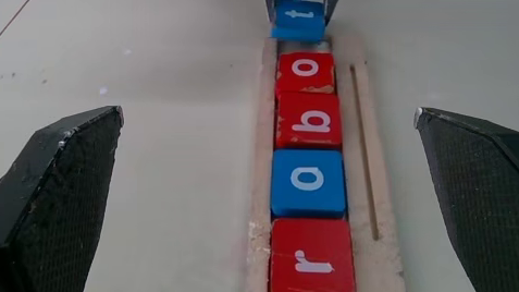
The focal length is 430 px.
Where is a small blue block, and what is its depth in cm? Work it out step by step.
Position in the image: (307, 175)
Opposite edges: (271, 183), (344, 183)
Apparent size = 344 - 271 = 73 px
True size ~ 3.2 cm
Distance from the camera = focal length * true size / apparent size = 430 * 3.2 / 73 = 18.8 cm
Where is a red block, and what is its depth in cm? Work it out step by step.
Position in the image: (311, 264)
Opposite edges: (271, 260), (353, 262)
Apparent size = sqrt((353 - 271)**2 + (262 - 260)**2) = 82 px
True size ~ 3.1 cm
Distance from the camera = focal length * true size / apparent size = 430 * 3.1 / 82 = 16.3 cm
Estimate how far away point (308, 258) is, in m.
0.16
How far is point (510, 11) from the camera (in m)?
0.27
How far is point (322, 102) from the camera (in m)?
0.22
